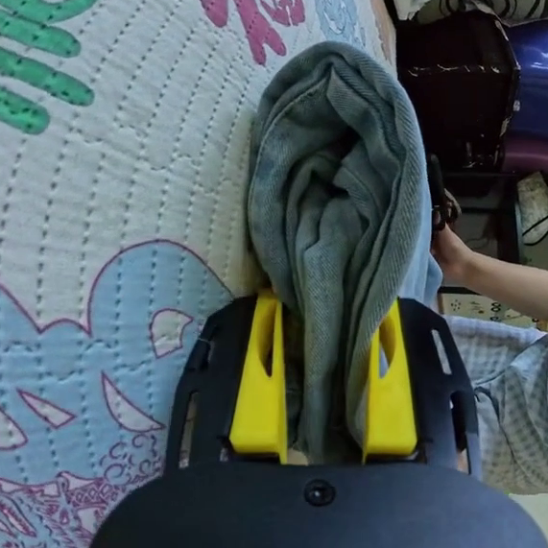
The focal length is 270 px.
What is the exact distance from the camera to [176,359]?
0.097 m

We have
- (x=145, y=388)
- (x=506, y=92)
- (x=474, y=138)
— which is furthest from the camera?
(x=474, y=138)

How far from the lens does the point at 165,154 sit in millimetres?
89

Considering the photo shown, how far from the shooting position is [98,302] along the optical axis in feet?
0.241

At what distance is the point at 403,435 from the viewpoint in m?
0.056

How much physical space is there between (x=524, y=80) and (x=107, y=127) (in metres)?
0.986

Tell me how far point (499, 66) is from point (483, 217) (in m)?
0.844

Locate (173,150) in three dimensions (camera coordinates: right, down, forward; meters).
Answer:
(-0.039, -0.045, 0.091)

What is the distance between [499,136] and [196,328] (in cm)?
108.0

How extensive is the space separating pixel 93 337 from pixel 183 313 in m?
0.036

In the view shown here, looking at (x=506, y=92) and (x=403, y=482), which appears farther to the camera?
(x=506, y=92)

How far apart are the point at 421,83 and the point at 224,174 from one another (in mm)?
821

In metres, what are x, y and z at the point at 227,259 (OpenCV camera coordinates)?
(-0.021, -0.006, 0.119)

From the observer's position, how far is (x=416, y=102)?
2.124ft

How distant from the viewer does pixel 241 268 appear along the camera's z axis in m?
0.127

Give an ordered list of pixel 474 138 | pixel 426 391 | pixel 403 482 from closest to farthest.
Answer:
pixel 403 482, pixel 426 391, pixel 474 138

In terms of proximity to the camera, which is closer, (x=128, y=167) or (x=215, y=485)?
(x=215, y=485)

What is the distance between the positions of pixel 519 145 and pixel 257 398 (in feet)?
3.811

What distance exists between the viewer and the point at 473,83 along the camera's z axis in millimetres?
503

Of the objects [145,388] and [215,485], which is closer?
[215,485]

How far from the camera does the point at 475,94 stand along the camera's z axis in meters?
0.531

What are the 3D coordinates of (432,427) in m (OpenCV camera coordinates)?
(0.040, 0.041, 0.055)

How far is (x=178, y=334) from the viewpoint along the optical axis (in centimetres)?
9.8
